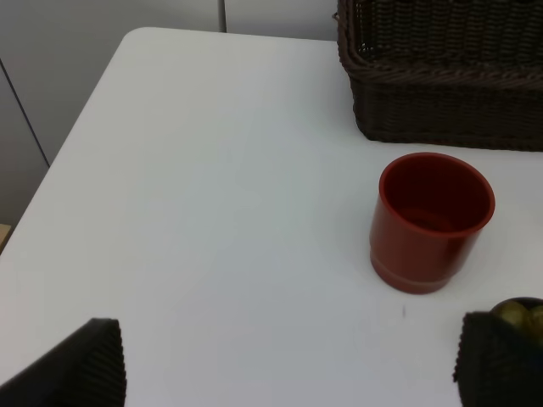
Of the two upright gridlines in a rule-of-thirds overlay, which one, right or left, is more distant from the dark basket at (444, 71)?
Left
Relative to the gripper, which way, left or right in the camera view, is the red cup's sideways misalignment?
Right
If the dark basket at (444, 71) swapped spots with whatever lies at the centre of the frame, would the dark basket at (444, 71) head right or left?
Left
